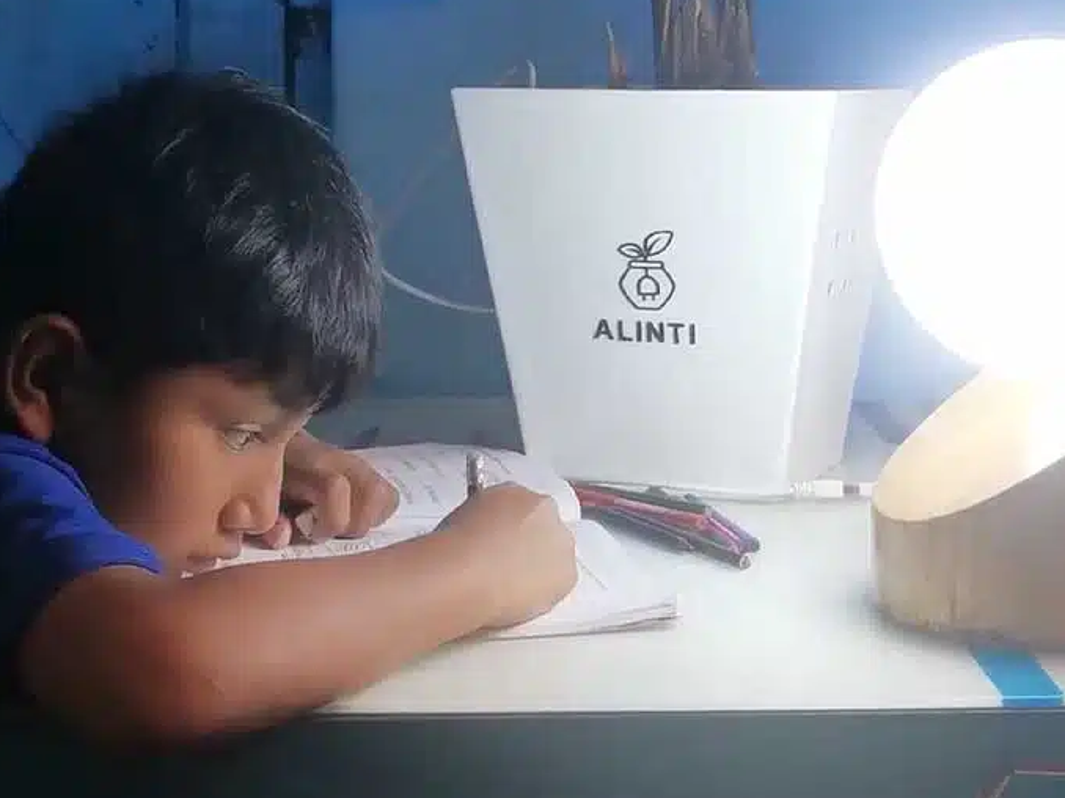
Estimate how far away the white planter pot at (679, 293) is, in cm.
88.5
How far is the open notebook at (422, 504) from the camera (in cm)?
79.1
